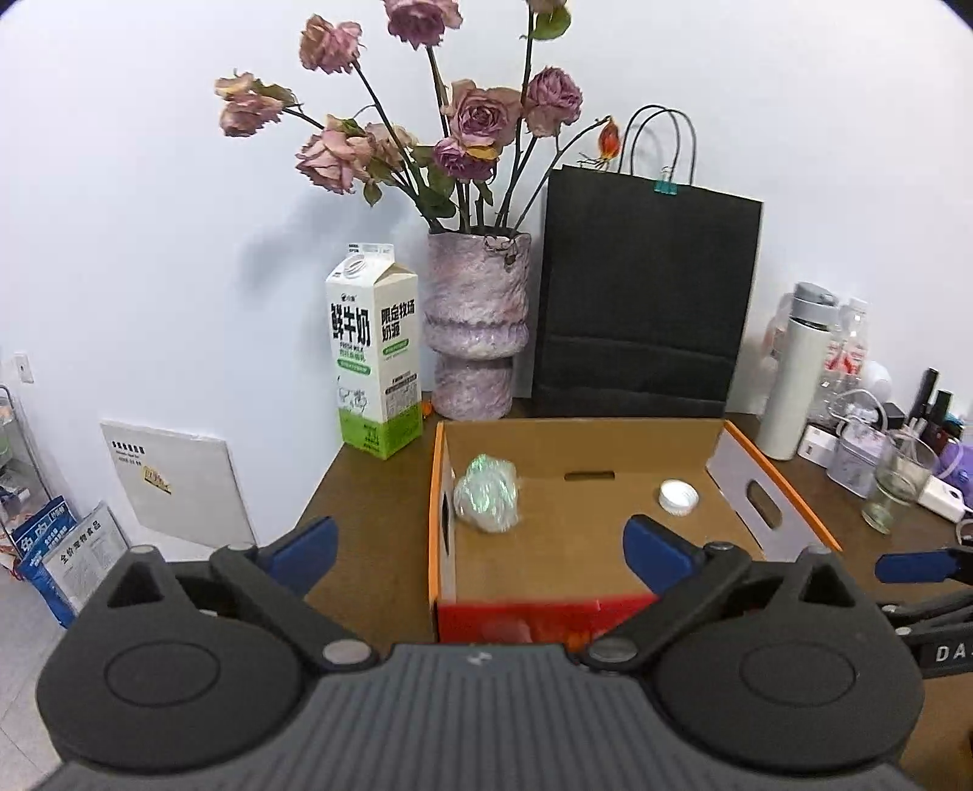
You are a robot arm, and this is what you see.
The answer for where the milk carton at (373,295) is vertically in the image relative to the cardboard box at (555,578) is up.
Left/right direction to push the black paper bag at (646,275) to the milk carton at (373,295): left.
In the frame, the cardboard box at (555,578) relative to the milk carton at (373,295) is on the right.
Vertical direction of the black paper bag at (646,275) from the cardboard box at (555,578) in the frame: up
